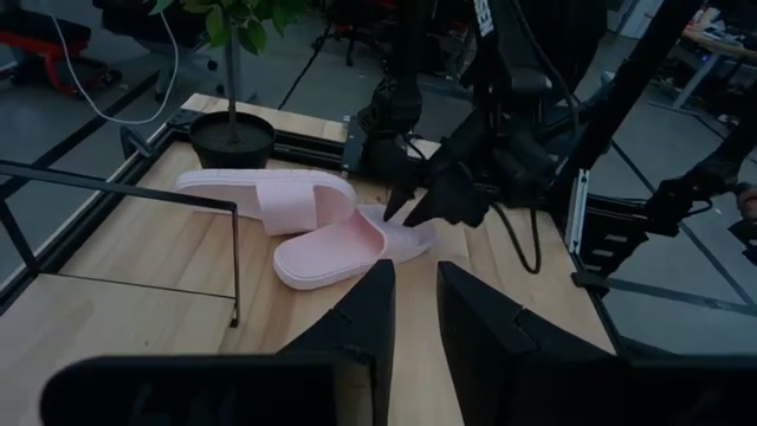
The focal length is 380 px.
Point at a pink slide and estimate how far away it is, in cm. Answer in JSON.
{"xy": [332, 253], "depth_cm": 52.2}
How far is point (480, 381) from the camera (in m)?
0.074
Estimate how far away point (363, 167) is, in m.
0.716
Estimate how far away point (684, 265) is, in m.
2.268
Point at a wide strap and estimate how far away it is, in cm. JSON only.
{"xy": [285, 197], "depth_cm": 49.6}
